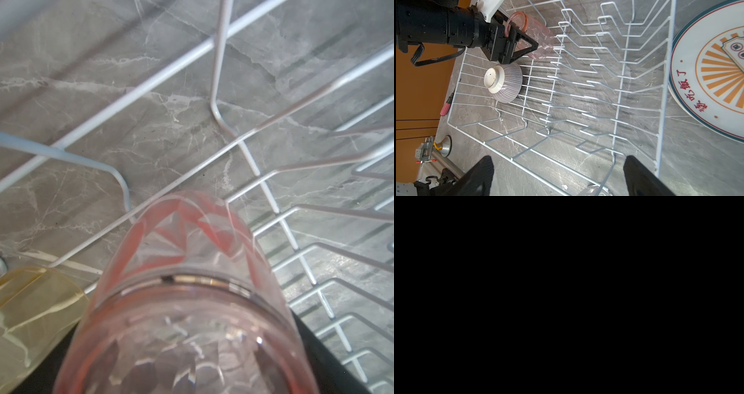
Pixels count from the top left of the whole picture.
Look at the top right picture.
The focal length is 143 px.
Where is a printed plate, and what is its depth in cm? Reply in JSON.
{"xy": [724, 73], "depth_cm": 19.4}
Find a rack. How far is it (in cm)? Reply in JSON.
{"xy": [667, 73], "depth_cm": 15.7}
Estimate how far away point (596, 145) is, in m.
0.288
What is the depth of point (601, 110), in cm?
29.5
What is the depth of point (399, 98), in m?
0.556
